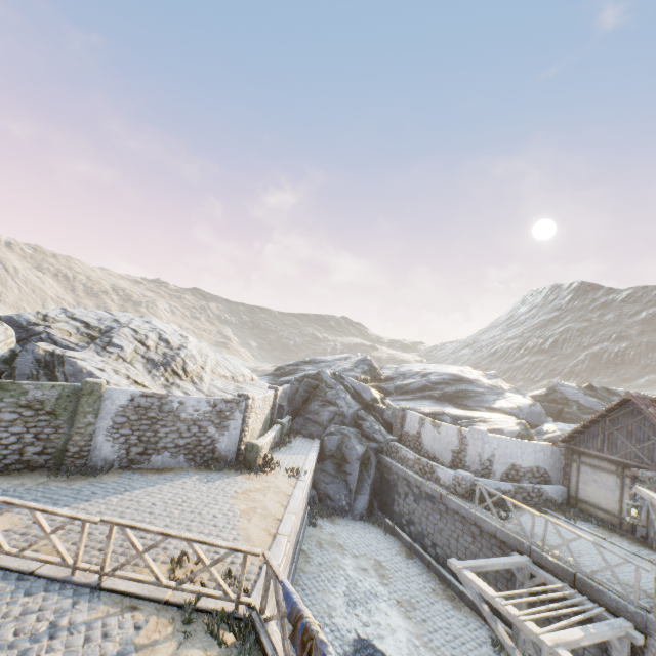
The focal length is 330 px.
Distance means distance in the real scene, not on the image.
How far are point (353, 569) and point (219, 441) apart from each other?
795 cm

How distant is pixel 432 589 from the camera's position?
1355 centimetres

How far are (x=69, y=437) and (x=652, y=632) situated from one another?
60.4 feet

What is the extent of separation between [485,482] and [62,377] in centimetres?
1921

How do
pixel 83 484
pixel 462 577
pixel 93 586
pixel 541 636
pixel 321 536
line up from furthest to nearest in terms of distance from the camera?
pixel 321 536 → pixel 83 484 → pixel 462 577 → pixel 541 636 → pixel 93 586

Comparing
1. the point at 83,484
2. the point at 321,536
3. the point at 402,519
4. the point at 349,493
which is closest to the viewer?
the point at 83,484

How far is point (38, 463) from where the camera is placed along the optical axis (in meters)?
11.3

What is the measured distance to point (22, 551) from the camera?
22.7ft

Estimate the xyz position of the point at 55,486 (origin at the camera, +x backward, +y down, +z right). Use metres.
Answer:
(-10.48, 5.06, -8.69)

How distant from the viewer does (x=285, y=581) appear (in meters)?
5.91

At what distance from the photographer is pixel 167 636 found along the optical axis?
5.83 m

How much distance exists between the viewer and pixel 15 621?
5.64 metres

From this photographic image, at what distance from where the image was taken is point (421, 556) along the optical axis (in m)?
15.5

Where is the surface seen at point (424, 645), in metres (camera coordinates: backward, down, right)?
(-10.66, 10.31, 3.15)

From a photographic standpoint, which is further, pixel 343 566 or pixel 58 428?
pixel 343 566

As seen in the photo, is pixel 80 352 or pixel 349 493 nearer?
pixel 80 352

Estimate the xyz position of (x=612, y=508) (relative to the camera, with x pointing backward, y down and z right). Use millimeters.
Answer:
(-14539, 8019, 12608)

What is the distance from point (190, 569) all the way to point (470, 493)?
495 inches

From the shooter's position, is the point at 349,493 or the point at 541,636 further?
the point at 349,493

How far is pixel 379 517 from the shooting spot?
19.0m

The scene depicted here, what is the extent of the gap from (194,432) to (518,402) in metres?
27.4

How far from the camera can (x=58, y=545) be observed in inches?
272

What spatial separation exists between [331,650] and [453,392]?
28.5 m
